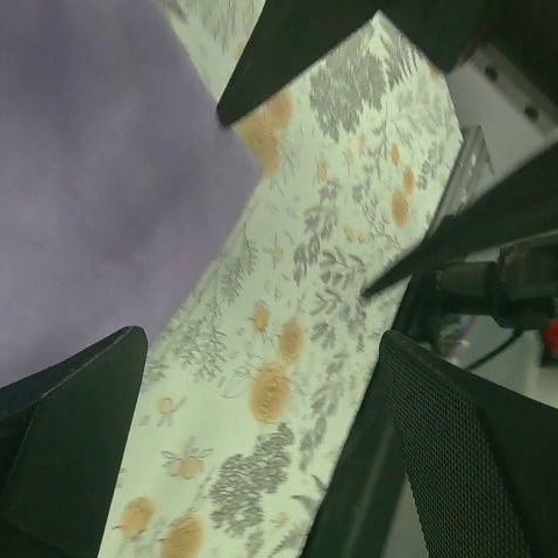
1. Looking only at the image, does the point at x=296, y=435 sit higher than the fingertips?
no
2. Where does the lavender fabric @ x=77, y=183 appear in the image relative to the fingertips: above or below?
above
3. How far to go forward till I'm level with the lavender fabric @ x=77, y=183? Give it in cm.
9.1
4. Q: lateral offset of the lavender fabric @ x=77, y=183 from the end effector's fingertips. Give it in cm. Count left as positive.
+8.7
